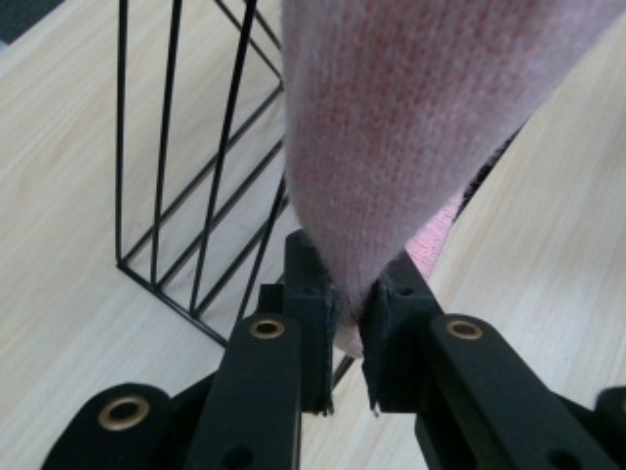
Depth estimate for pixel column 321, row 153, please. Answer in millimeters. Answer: 73 mm.
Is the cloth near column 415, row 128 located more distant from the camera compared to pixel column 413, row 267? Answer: Nope.
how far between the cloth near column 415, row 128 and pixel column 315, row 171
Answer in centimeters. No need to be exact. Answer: 2 cm.
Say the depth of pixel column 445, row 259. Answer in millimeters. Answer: 296 mm.
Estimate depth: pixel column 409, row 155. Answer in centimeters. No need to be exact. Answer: 7 cm.
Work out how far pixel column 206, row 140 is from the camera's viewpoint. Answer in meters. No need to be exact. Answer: 0.33 m.
